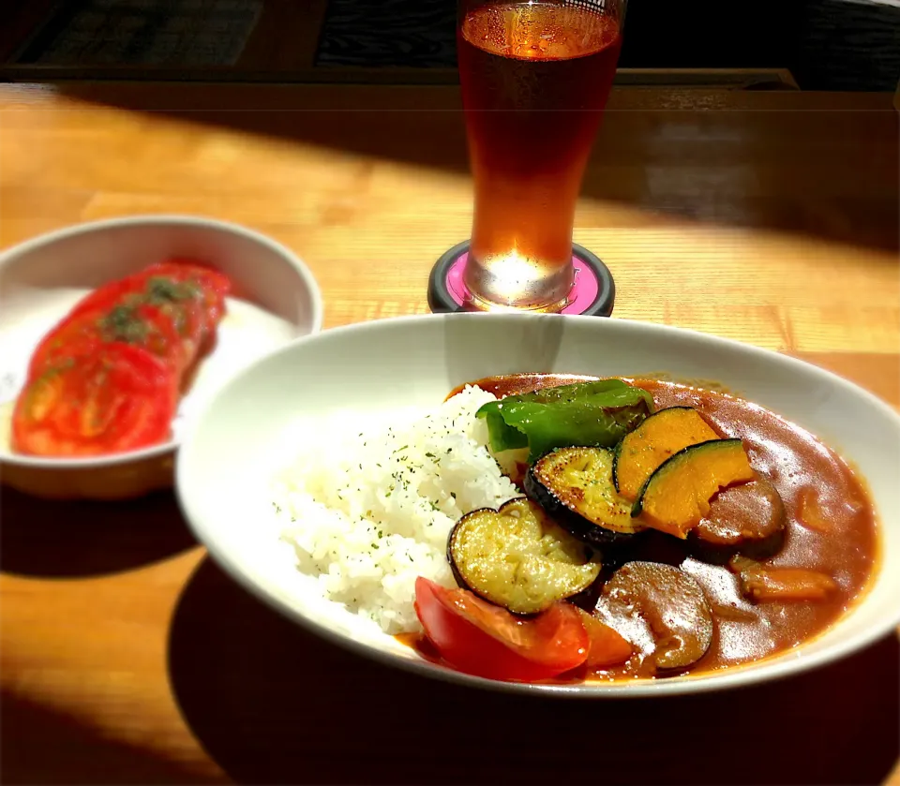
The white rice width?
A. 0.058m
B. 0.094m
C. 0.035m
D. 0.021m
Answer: B
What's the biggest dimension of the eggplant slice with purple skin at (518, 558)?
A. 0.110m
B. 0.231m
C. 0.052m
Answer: C
